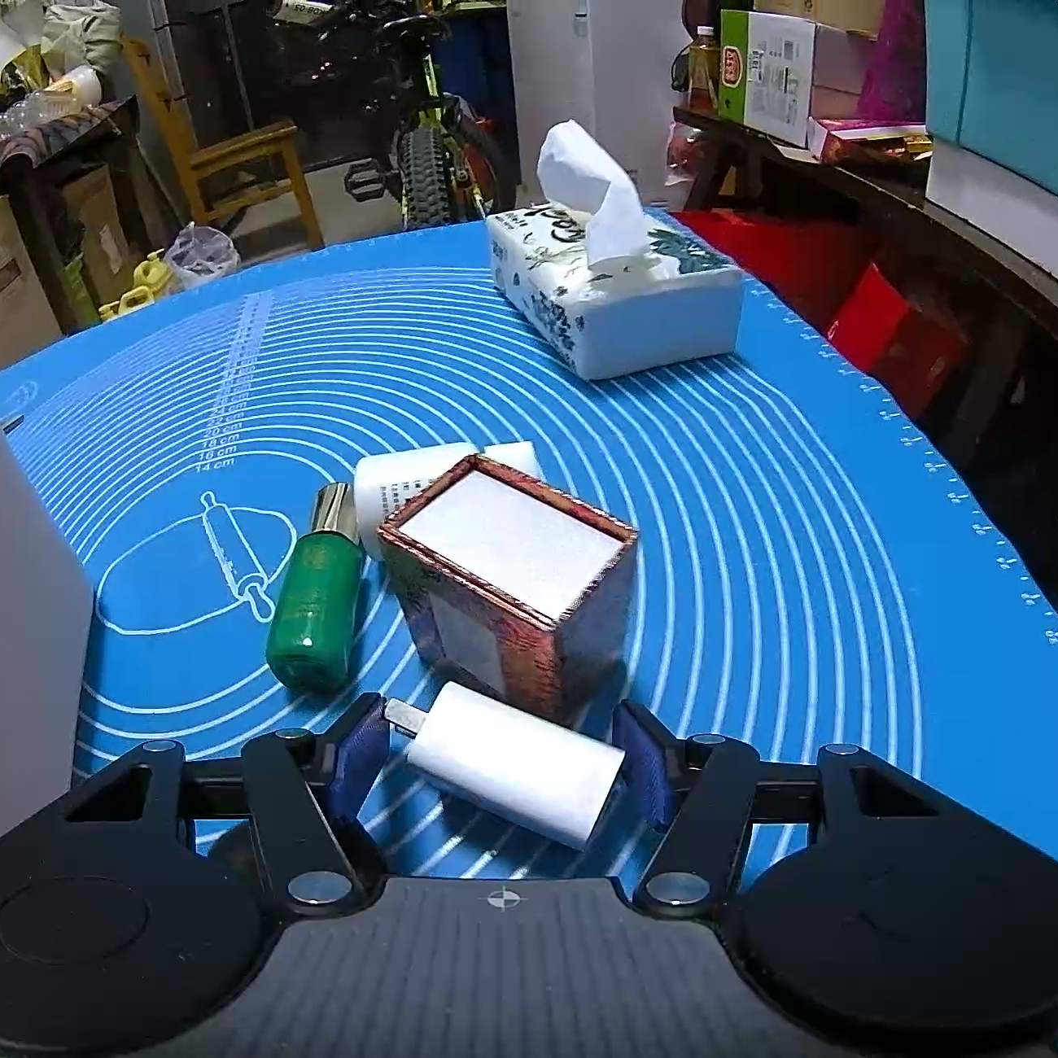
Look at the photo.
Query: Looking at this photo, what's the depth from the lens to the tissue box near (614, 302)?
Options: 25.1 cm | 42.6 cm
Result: 25.1 cm
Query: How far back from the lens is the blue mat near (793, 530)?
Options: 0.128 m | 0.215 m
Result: 0.215 m
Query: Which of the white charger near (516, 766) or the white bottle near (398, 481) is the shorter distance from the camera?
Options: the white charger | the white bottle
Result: the white charger
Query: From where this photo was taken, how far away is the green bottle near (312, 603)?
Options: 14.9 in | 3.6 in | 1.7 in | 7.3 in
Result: 7.3 in
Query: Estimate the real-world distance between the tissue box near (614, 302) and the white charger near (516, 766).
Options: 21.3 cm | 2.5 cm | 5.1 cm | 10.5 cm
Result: 21.3 cm
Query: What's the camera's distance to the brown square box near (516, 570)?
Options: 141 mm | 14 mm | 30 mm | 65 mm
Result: 141 mm
